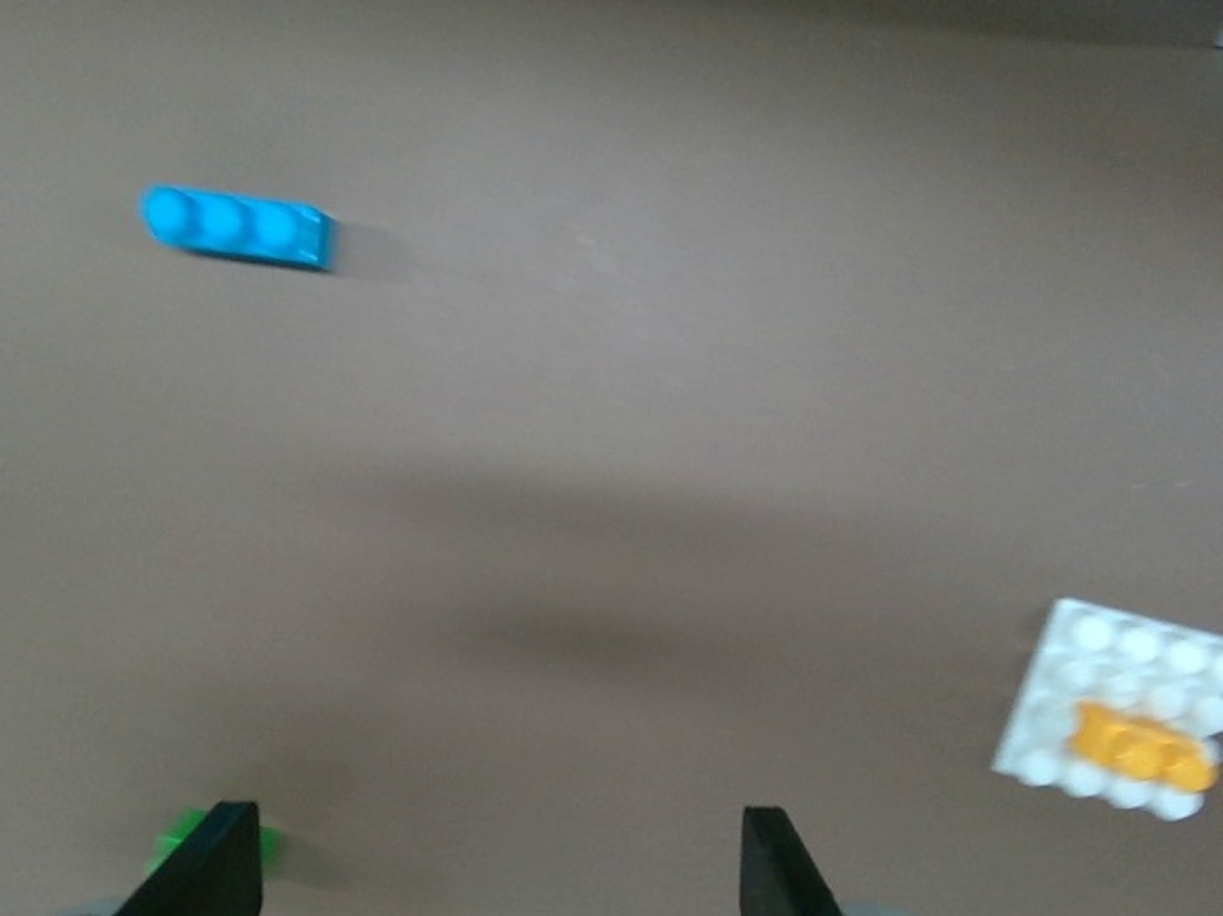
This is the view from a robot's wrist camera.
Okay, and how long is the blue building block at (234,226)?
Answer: 10.1 cm
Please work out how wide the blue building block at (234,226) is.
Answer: 3.6 cm
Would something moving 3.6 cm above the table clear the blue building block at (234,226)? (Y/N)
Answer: N
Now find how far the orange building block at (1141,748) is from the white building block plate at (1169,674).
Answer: 5.2 cm
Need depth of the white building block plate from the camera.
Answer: 52.6 cm
